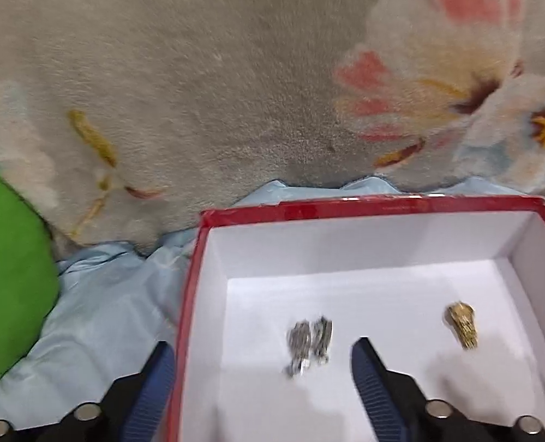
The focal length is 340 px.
pixel (22, 83) camera distance ... 21.1 cm
pixel (77, 327) observed depth ... 27.0 cm
pixel (491, 82)/pixel (73, 261) farther from lens ... pixel (73, 261)
pixel (478, 345) camera distance ... 24.6 cm
proximity winner pixel (191, 163) vs pixel (129, 341) ... pixel (129, 341)
